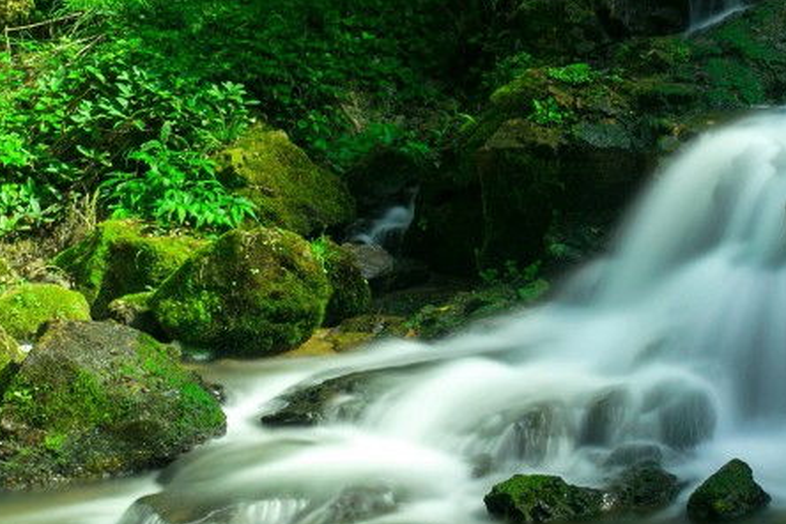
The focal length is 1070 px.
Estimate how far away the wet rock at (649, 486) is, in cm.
439.5
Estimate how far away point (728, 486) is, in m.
4.26
